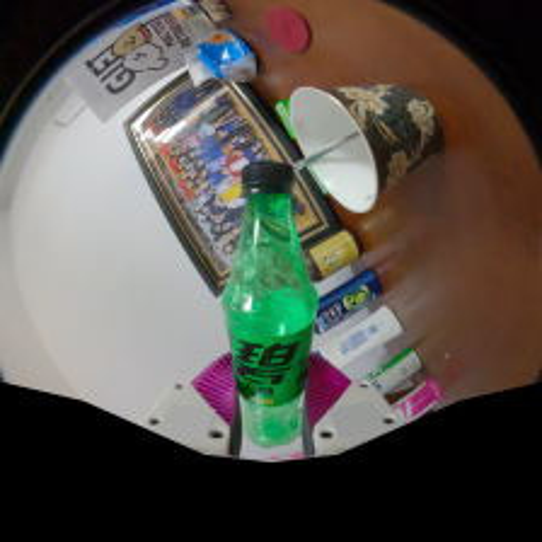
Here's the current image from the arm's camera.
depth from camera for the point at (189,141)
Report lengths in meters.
0.427 meters

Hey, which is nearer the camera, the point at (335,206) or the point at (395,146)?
the point at (395,146)

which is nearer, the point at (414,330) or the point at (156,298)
the point at (414,330)

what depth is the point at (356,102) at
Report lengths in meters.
0.077 meters

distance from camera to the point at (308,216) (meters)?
0.463 meters

